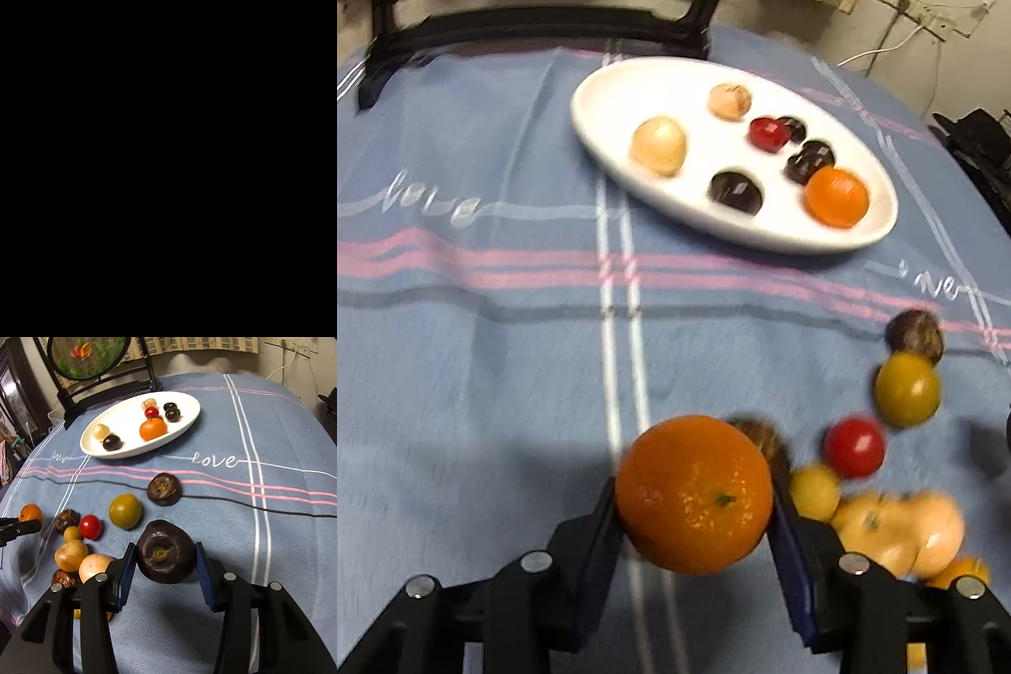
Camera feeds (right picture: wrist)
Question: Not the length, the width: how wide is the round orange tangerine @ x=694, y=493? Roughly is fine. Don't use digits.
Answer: forty-one millimetres

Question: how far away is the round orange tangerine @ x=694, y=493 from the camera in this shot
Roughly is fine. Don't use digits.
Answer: ninety-four millimetres

